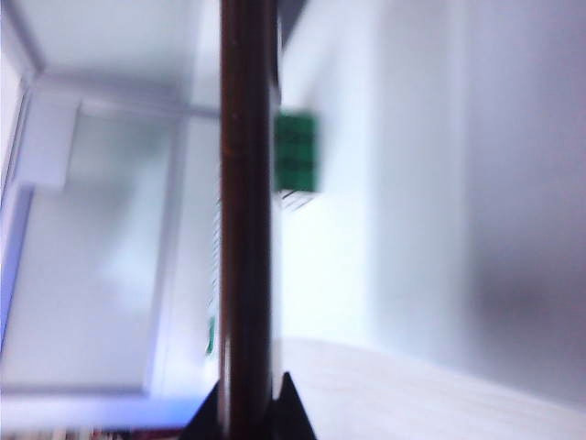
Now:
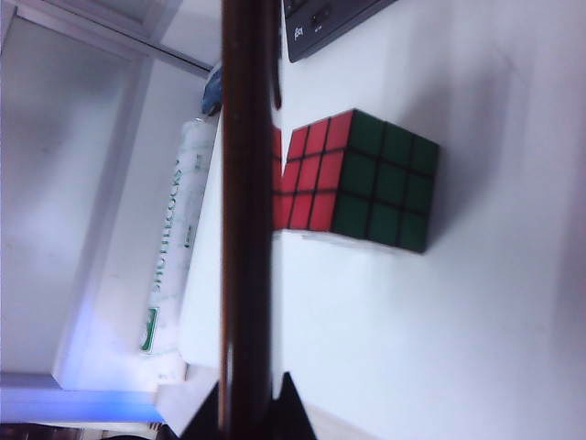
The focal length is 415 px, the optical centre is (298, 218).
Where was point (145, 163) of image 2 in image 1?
[193, 202]
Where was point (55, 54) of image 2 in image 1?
[114, 132]
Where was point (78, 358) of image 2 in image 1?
[162, 370]
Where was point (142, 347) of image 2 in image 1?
[207, 351]
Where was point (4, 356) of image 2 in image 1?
[105, 374]
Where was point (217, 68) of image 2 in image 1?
hidden
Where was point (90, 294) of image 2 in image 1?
[164, 315]
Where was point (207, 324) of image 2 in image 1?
hidden
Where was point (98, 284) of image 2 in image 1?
[170, 306]
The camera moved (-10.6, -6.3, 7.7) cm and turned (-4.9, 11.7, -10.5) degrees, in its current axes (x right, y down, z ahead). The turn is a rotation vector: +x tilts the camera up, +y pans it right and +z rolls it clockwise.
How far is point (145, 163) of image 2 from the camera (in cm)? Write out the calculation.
Same point in image 1: (193, 202)
Lens distortion: small
Without the rotation = (193, 202) rotated by (4.9, -11.7, 10.5) degrees = (104, 135)
Parallax in x = 104 - 145 = -41 px
Pixels from centre = 104 - 298 = -194 px
Depth = (focal length * move right - pixels from centre * move ahead) / parallax = (415 * (-10.6) - (-194) * 7.7) / (-41) = (-4399 - (-1493.8)) / (-41) = -2905.2 / (-41) = 70.9 cm
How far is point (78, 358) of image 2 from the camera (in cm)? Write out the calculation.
Same point in image 1: (162, 370)
Lens distortion: small
Without the rotation = (162, 370) rotated by (4.9, -11.7, 10.5) degrees = (40, 307)
Parallax in y = 307 - 358 = -51 px
Pixels from centre = 307 - 218 = 89 px
Depth = (focal length * move down - pixels from centre * move ahead) / parallax = (415 * (-6.3) - 89 * 7.7) / (-51) = (-2614.5 - 685.3) / (-51) = -3299.8 / (-51) = 64.7 cm
